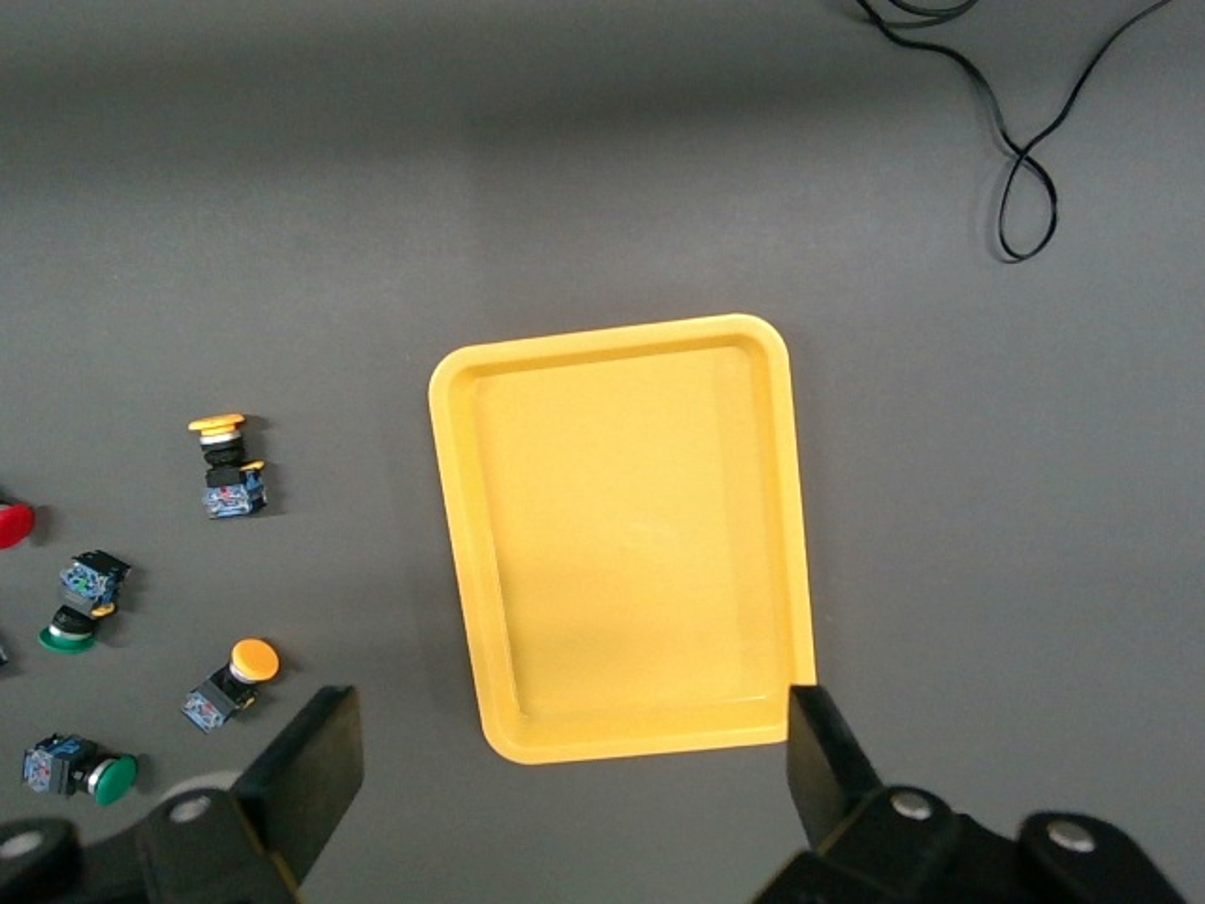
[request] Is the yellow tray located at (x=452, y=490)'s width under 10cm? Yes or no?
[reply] no
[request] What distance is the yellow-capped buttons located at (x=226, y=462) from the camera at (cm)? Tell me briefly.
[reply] Close to 57cm.
